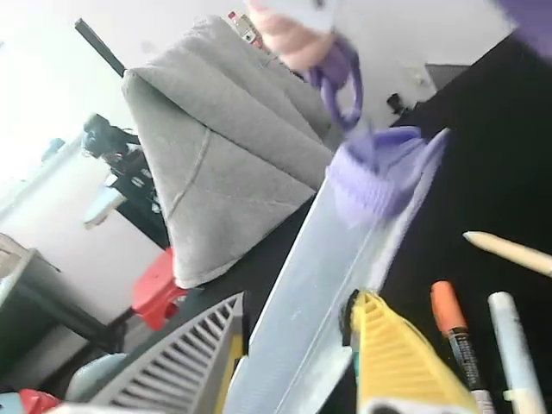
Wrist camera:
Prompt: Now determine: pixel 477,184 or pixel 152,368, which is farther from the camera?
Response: pixel 477,184

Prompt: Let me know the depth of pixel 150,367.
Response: 81 millimetres

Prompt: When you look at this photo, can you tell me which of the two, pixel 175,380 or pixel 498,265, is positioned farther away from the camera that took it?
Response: pixel 498,265

